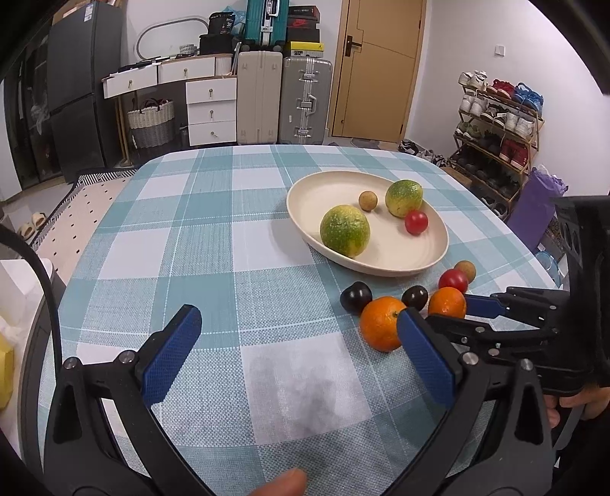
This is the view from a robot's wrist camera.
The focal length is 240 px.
**Question:** What depth would a depth sensor at the camera report for point (451, 149)?
**Answer:** The depth is 202 centimetres.

**Question:** Find the depth of point (480, 213).
**Answer:** Depth: 43 centimetres.

**Question:** Please report the distance between the lens and point (183, 406).
**Answer:** Maybe 14 centimetres.

